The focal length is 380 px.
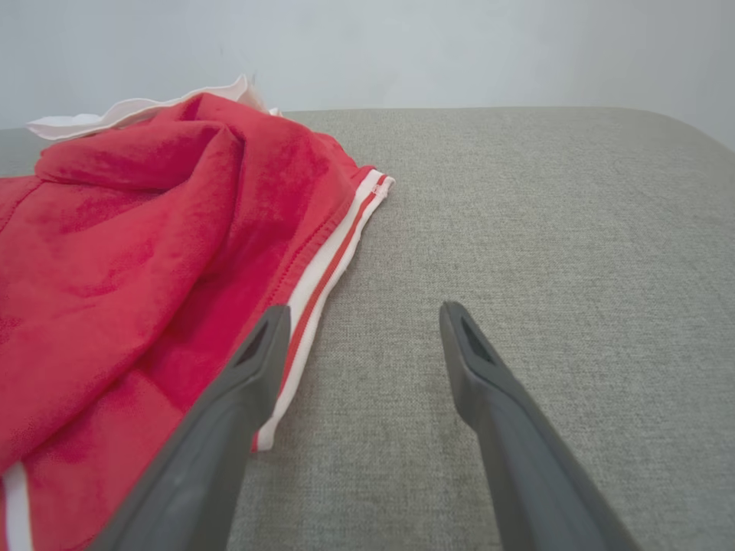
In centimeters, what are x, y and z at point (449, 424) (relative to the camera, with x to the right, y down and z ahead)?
(2.8, 5.2, 12.6)

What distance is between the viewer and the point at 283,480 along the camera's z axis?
4.57 inches

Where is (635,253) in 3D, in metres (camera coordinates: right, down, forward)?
(0.138, -0.011, 0.188)

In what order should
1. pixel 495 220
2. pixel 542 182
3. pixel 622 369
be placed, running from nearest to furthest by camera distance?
pixel 622 369
pixel 495 220
pixel 542 182

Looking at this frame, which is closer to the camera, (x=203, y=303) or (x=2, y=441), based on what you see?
(x=2, y=441)

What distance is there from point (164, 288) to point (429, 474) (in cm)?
11.7

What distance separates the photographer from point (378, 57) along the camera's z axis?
1.654ft

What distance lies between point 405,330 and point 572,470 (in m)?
0.10

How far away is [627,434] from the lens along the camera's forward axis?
121 mm

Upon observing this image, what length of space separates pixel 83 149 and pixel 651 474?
0.28 m

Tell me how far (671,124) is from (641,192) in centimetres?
18.8

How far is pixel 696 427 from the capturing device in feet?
0.40

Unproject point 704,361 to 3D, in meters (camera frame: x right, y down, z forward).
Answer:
(0.135, 0.034, 0.140)

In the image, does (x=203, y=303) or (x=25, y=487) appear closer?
(x=25, y=487)

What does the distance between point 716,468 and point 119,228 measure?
25.9cm

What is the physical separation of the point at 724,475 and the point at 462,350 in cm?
10.6

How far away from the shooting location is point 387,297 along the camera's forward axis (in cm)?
16.8

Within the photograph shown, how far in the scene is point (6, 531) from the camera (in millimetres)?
104

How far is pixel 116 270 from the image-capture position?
6.52 inches

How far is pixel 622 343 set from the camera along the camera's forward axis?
0.485 feet

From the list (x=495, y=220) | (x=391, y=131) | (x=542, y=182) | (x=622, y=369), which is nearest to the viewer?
(x=622, y=369)

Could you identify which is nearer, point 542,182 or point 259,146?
point 259,146

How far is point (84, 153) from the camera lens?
195 mm
